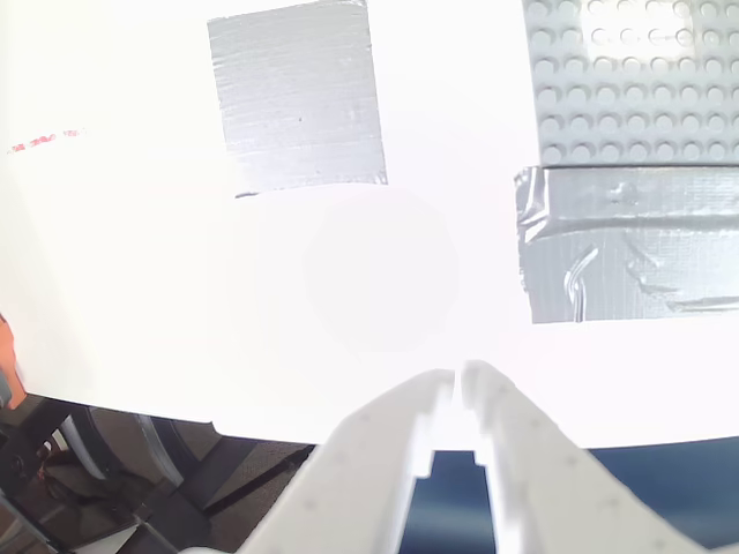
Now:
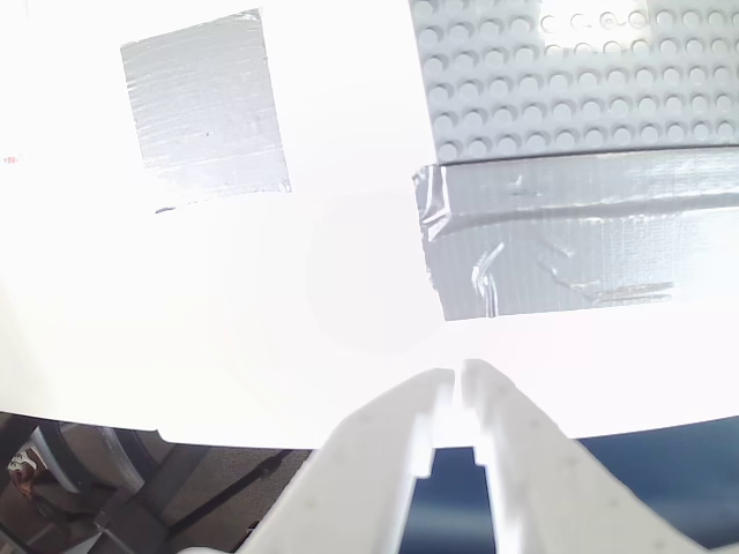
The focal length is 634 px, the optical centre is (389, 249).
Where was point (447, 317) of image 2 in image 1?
[535, 320]
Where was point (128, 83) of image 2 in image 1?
[214, 60]
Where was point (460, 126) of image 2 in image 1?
[566, 130]
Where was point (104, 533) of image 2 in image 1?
[142, 526]
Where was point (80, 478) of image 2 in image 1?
[108, 465]
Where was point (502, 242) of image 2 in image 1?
[596, 249]
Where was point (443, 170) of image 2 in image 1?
[547, 172]
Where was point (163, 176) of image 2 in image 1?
[246, 159]
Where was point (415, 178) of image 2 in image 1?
[516, 179]
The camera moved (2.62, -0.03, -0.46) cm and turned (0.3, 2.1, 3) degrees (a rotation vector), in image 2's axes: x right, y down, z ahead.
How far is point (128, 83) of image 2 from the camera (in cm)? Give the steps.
In image 1: (214, 60)
Lens distortion: too large to triangulate
Depth by eye ≈ 22.4 cm
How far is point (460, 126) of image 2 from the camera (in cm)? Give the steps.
In image 1: (566, 130)
Lens distortion: too large to triangulate
Depth by eye ≈ 20.9 cm
